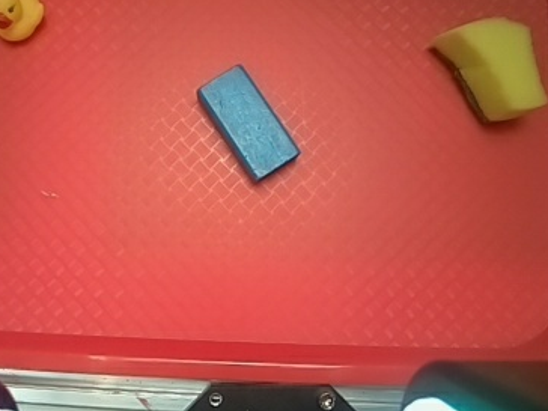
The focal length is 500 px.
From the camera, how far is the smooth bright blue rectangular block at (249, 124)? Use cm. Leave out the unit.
27.6

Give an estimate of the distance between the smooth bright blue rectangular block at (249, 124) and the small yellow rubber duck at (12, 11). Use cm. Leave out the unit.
15.1

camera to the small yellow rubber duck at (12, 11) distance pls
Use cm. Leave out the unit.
26.7

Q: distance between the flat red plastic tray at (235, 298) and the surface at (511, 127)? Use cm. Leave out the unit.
19.0

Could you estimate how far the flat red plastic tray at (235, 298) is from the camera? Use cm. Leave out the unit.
27.7

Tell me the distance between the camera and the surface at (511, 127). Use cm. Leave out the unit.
31.0

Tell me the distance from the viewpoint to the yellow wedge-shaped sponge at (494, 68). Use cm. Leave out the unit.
28.3

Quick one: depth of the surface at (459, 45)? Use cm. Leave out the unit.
29.1

